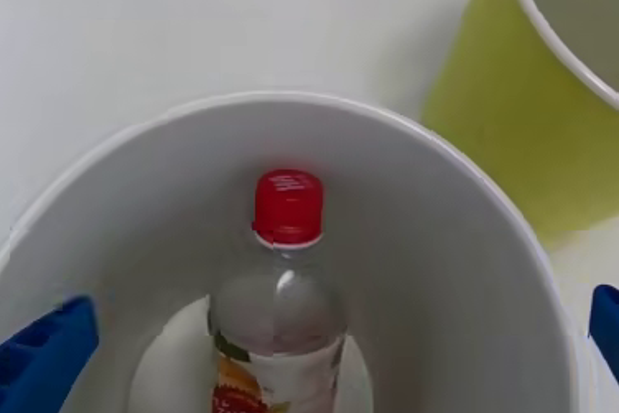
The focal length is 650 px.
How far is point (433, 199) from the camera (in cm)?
27.8
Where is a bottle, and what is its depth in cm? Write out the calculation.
Position in the image: (277, 331)
Endpoints: (215, 359), (338, 364)
Apparent size = √((338 − 215)² + (364 − 359)²) = 123 px
Real size ≈ 5.8 cm
Depth = focal length × real size ÷ apparent size = 650 × 5.8 ÷ 123 = 30.7 cm
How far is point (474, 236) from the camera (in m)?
0.268
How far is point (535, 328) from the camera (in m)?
0.241
